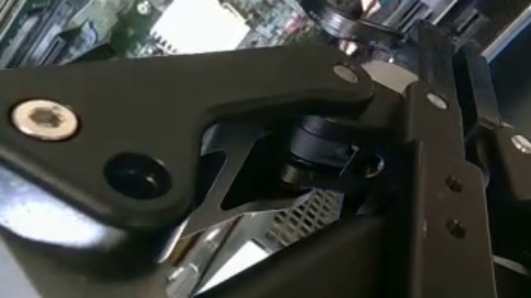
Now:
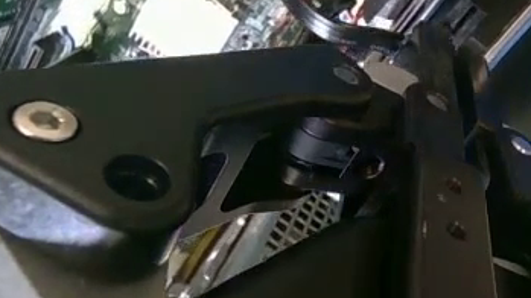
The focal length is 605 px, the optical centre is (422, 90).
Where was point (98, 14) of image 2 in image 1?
[120, 13]
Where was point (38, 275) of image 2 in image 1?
on the gripper
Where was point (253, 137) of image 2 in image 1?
on the gripper
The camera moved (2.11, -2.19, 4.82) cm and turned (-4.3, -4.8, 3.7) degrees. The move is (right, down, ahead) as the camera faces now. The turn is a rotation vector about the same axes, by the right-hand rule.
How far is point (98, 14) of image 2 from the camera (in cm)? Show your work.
Match in image 1: (120, 13)
Lens distortion: small
Without the rotation = (120, 13) rotated by (4.3, 4.8, -3.7) degrees = (172, -12)
Disparity in x = 172 − 98 = 74 px
Pixels from centre = 172 − 422 = -250 px
Depth = (focal length × move right − pixels from centre × move ahead) ÷ disparity = (605 × 2.11 − (-250) × 4.82) ÷ 74 = (1276.55 − (-1205)) ÷ 74 = 2481.55 ÷ 74 = 33.5 cm
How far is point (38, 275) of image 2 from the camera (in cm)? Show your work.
Match in image 1: it moves with the camera, so can't triangulate
Depth by eye ≈ 6.6 cm
